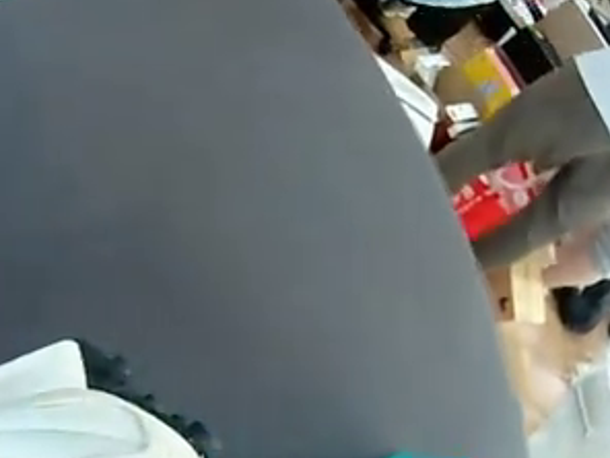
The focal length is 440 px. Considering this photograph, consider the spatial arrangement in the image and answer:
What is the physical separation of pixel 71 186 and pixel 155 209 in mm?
81

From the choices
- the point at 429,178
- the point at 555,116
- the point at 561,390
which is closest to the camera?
the point at 429,178

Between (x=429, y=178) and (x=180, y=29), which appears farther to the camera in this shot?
(x=429, y=178)

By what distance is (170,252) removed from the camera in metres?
0.373

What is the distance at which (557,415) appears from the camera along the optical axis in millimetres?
1772

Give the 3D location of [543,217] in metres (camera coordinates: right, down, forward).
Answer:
(0.687, -0.060, 1.122)

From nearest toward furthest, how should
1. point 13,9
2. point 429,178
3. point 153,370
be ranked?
point 153,370 < point 13,9 < point 429,178

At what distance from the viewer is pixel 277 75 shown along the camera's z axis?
1.634 ft

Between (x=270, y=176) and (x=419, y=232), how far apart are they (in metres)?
0.195

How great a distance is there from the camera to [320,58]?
0.541 metres

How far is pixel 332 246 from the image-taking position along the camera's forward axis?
45.3cm

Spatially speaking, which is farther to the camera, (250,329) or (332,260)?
(332,260)

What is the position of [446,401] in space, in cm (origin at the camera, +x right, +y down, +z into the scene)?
(17.4, 19.1, 46.7)

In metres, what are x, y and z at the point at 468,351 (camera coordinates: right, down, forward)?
(0.210, 0.142, 0.505)

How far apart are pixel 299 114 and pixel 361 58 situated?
0.164m

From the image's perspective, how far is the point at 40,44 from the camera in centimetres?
37.9

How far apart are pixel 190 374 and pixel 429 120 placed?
132.0 centimetres

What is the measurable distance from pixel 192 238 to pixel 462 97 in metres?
1.592

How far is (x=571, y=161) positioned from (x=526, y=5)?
192.7cm

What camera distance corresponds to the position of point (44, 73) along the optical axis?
37.1 cm

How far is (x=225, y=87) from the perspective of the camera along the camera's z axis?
45.9 centimetres

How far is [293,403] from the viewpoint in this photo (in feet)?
1.251

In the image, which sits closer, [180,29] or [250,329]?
[250,329]
